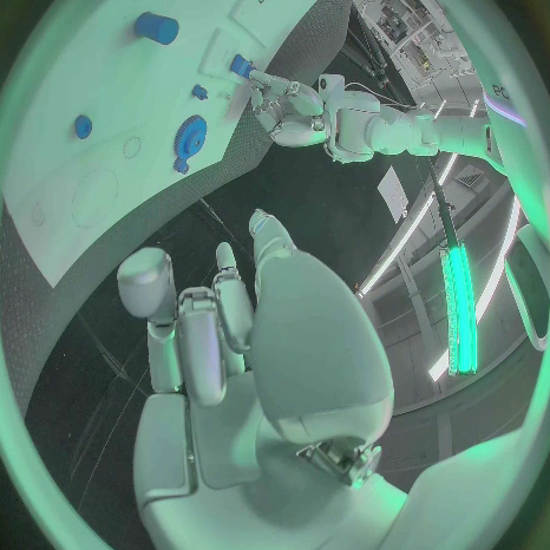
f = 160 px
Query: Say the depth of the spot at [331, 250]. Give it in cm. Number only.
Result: 110.1
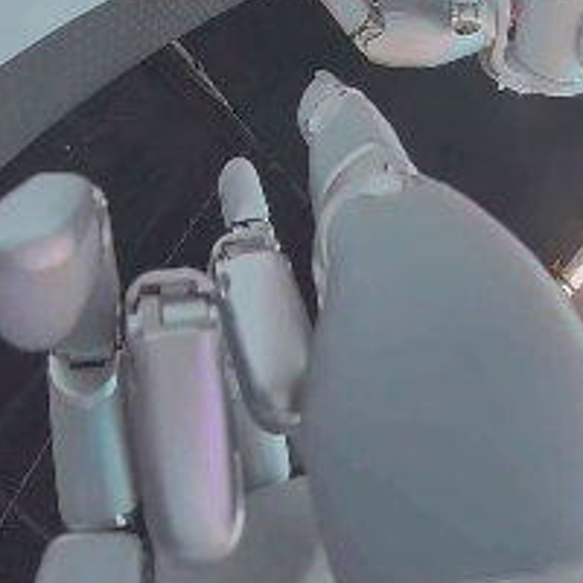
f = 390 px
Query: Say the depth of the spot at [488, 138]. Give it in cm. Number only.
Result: 95.9
